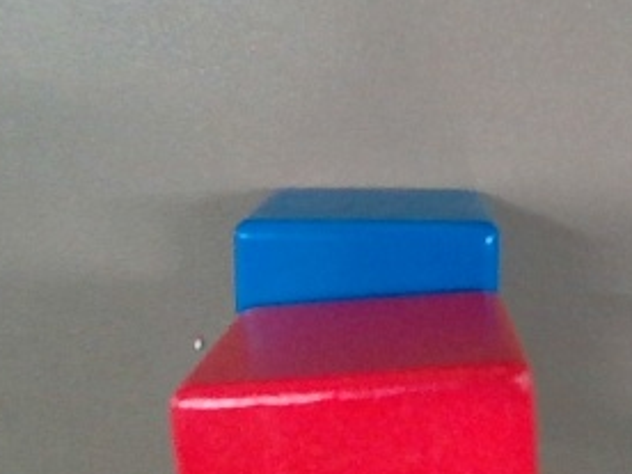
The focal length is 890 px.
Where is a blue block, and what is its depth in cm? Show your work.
Position in the image: (312, 243)
Endpoints: (235, 252), (497, 233)
Apparent span = √((497 − 235)² + (252 − 233)²) = 263 px
Real span ≈ 4.9 cm
Distance = focal length × real span ÷ apparent span = 890 × 4.9 ÷ 263 = 16.6 cm
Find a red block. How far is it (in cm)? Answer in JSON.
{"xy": [358, 454], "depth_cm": 12.0}
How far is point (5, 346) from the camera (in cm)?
21.7
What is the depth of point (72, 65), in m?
0.206
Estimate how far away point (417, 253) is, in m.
0.166
